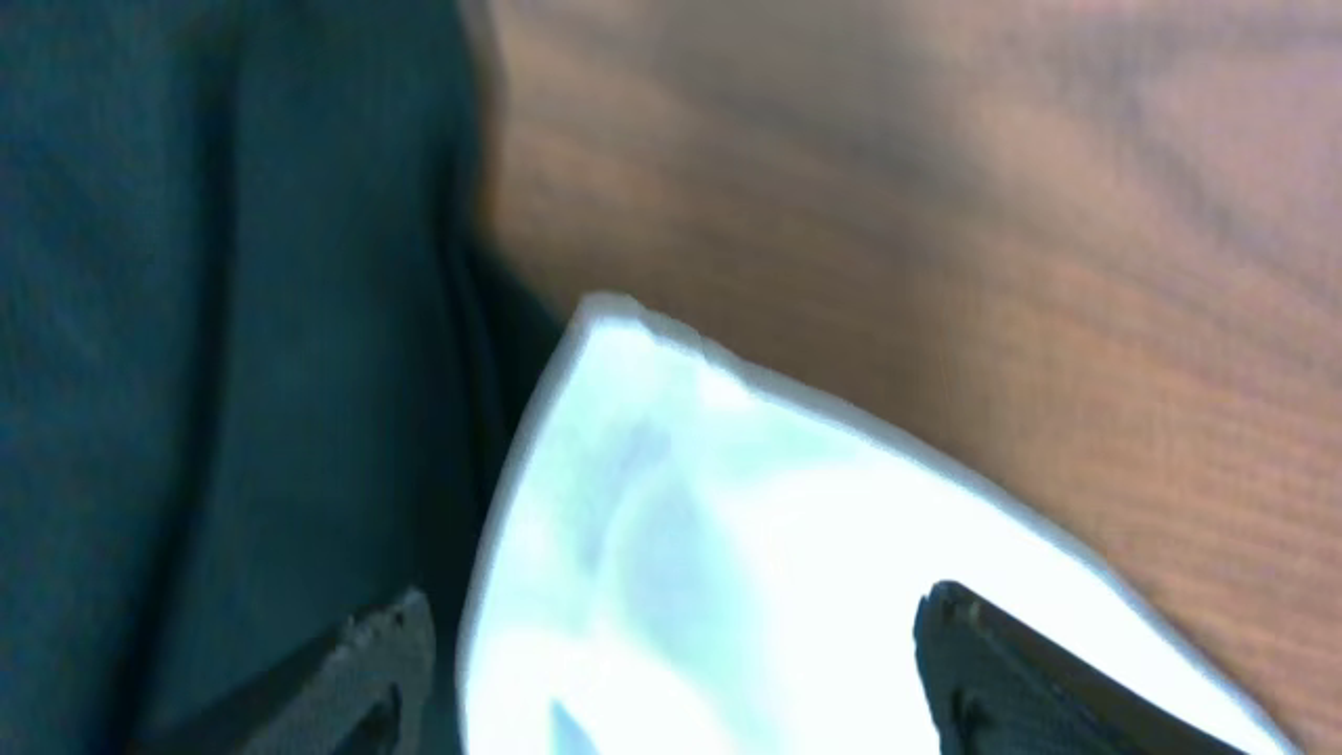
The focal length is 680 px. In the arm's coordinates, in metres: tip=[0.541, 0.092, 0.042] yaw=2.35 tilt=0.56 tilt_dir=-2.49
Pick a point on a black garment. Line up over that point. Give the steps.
Black garment: at (277, 344)
Where the gripper would land: (654, 568)
Gap right in the image ≈ -0.074 m
Gap up in the image ≈ 0.043 m
Image right, in the arm's axes = (cos(yaw), sin(yaw)) = (cos(2.35), sin(2.35)) = (-0.703, 0.711)
Image up, in the arm's axes = (-sin(yaw), cos(yaw)) = (-0.711, -0.703)
Move = gap right × image right + gap up × image up = -0.074 × (-0.703, 0.711) + 0.043 × (-0.711, -0.703) = (0.021, -0.083) m
New position = tip + move = (0.541, 0.092) + (0.021, -0.083) = (0.562, 0.009) m
Distance to move = √(0.021² + (-0.083)²) = 0.086 m
Lined up to begin with (within 0.02 m)? 0.086 ≥ 0.02, so no
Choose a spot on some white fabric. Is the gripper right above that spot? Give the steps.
White fabric: at (728, 527)
Where the gripper would land: (654, 568)
Gap right in the image ≈ 0.016 m
Gap up in the image ≈ 0.009 m
Image right, in the arm's axes = (cos(yaw), sin(yaw)) = (cos(2.35), sin(2.35)) = (-0.703, 0.711)
Image up, in the arm's axes = (-sin(yaw), cos(yaw)) = (-0.711, -0.703)
Move = gap right × image right + gap up × image up = 0.016 × (-0.703, 0.711) + 0.009 × (-0.711, -0.703) = (-0.018, 0.005) m
New position = tip + move = (0.541, 0.092) + (-0.018, 0.005) = (0.523, 0.097) m
Distance to move = √((-0.018)² + 0.005²) = 0.019 m
Lined up (within 0.02 m)? 0.019 < 0.02, so yes
